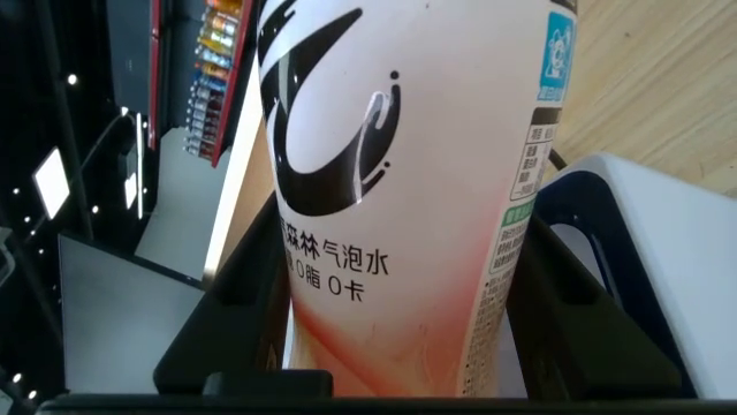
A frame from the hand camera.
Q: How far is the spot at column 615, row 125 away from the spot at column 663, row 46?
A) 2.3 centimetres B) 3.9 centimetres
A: B) 3.9 centimetres
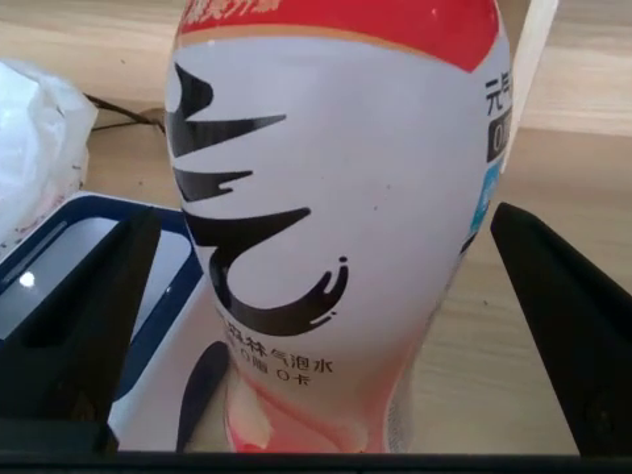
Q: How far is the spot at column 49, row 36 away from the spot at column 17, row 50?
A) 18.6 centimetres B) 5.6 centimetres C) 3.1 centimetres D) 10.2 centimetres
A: B) 5.6 centimetres
